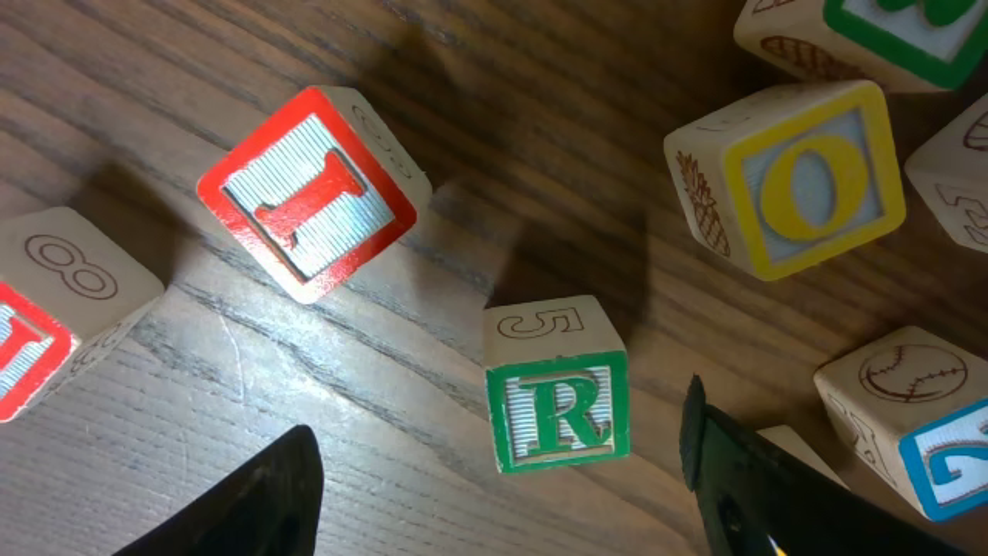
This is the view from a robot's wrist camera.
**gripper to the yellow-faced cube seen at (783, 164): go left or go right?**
Right, as far as I can tell.

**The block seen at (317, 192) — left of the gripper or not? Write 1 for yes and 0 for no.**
1

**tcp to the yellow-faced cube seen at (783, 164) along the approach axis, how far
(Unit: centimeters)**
Estimated 1.9 centimeters.

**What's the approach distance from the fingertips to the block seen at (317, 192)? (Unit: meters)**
0.015 meters along the approach axis.

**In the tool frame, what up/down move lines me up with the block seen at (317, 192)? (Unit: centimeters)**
It's 4.8 centimeters up.

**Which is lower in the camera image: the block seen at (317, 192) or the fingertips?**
The fingertips are lower in the camera image.

